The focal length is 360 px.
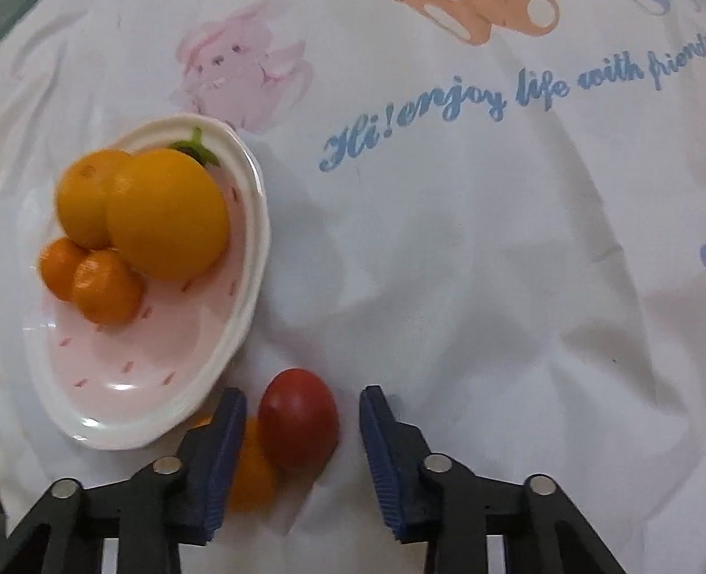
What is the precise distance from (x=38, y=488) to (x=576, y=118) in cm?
40.3

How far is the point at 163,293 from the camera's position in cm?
17.8

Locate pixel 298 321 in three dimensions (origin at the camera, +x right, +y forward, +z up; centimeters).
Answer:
(-2.3, 14.6, -1.4)

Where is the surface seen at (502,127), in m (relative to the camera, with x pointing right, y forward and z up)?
(0.066, 0.134, 0.068)

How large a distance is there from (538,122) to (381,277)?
0.10 m

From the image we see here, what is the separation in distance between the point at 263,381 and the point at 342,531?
0.07 meters

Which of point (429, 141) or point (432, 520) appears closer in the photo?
point (432, 520)

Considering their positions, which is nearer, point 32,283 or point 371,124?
point 371,124

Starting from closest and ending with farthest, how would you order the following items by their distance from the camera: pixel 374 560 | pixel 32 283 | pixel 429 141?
pixel 374 560, pixel 429 141, pixel 32 283

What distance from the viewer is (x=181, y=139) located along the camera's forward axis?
0.18 m

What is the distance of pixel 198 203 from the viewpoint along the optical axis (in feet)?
0.45

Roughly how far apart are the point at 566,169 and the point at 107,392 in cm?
25.8

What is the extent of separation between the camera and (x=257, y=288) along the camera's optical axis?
136 millimetres

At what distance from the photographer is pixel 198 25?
0.22 m

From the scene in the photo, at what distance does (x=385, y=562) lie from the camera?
0.11m

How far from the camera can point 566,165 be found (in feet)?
0.41

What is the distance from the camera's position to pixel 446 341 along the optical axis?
0.12m

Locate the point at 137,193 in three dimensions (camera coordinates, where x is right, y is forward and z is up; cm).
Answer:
(-8.9, 12.8, 4.1)

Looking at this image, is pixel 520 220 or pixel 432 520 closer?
pixel 432 520

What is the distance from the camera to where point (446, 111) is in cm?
13.6

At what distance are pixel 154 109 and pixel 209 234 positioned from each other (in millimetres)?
147

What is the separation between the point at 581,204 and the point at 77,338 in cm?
28.6

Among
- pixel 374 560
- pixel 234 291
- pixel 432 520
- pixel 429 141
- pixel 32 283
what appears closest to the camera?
pixel 432 520
